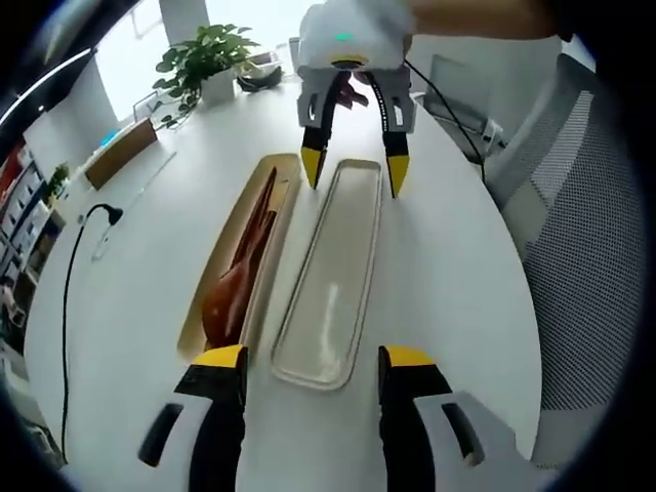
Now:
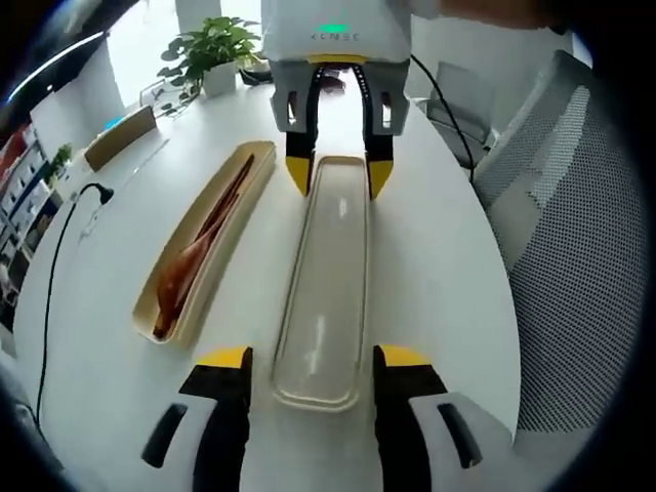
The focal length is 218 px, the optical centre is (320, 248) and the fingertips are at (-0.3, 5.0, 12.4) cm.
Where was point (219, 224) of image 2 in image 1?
[259, 246]
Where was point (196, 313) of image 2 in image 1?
[251, 340]
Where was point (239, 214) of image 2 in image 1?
[278, 235]
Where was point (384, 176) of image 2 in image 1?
[402, 173]
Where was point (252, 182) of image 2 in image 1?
[285, 200]
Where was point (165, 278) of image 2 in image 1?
[208, 304]
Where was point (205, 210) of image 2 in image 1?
[237, 232]
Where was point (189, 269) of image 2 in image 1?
[233, 294]
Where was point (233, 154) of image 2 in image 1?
[256, 168]
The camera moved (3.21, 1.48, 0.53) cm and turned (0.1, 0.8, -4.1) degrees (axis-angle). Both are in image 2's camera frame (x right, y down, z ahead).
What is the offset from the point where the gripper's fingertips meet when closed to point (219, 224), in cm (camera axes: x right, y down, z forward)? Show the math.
In image 1: (259, 246)
Lens distortion: too large to triangulate
Estimated depth ≈ 17.7 cm
Right of the camera ≈ -8.9 cm
Down from the camera ≈ -2.1 cm
Offset = (right, down, depth) - fingertips = (-8.9, -2.1, 17.7) - (-0.3, 5.0, 12.4) = (-8.6, -7.1, 5.3) cm
Between the fingers? no
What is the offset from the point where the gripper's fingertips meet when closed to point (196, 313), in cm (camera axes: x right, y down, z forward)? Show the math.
In image 1: (251, 340)
Lens distortion: too large to triangulate
Estimated depth ≈ 13.0 cm
Right of the camera ≈ -8.7 cm
Down from the camera ≈ 4.5 cm
Offset = (right, down, depth) - fingertips = (-8.7, 4.5, 13.0) - (-0.3, 5.0, 12.4) = (-8.4, -0.5, 0.6) cm
Between the fingers? no
